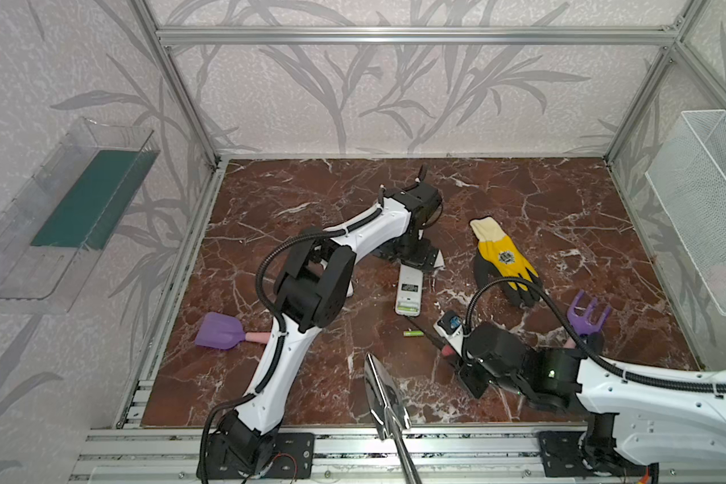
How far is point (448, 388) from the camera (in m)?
0.84
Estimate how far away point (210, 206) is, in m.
1.15
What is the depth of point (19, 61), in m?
0.65
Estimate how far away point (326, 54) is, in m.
1.04
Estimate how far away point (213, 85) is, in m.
1.10
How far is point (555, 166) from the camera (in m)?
1.24
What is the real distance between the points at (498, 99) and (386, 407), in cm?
81.2
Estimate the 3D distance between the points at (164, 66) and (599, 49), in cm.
106.0
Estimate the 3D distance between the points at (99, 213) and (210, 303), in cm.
39.1
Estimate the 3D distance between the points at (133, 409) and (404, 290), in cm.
59.2
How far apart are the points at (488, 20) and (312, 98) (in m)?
0.49
